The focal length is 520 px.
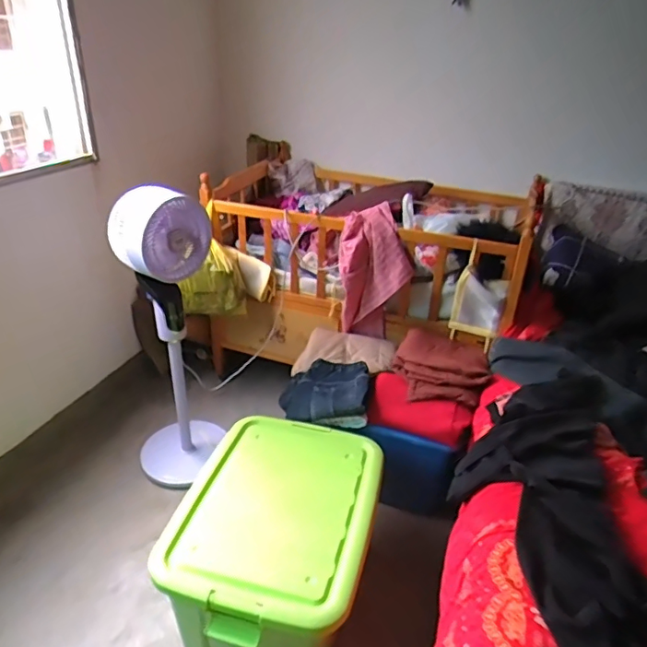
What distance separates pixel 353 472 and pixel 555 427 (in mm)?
536

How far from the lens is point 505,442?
130.8 cm

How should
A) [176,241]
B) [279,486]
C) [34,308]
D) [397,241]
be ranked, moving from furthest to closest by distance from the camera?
[34,308], [397,241], [176,241], [279,486]

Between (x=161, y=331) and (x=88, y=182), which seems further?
(x=88, y=182)

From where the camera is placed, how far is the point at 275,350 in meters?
2.151

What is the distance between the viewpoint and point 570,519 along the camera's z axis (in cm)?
110.9

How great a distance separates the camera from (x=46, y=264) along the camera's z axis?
6.324ft

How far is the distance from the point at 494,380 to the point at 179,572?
0.996 metres

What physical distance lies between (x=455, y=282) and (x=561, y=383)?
503mm

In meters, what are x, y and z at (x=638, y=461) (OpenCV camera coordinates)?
(0.762, 0.334, 1.269)

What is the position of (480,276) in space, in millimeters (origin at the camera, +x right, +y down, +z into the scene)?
(524, -155, 1747)

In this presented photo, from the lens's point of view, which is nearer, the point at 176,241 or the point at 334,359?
the point at 176,241

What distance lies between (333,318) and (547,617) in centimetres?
126.1

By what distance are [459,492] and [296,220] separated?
114.7 centimetres

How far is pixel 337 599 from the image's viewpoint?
3.627 feet

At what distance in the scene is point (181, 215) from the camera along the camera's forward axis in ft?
5.003

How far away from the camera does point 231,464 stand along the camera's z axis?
1.429 m

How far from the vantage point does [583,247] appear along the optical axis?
6.452 feet

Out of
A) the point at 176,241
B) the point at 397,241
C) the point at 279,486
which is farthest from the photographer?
the point at 397,241

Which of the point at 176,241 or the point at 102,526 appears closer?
the point at 176,241

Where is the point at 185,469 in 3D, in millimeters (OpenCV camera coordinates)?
(-496, 526, 1887)

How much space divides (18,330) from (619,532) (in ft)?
6.614

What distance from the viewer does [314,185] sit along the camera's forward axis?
2.426 meters
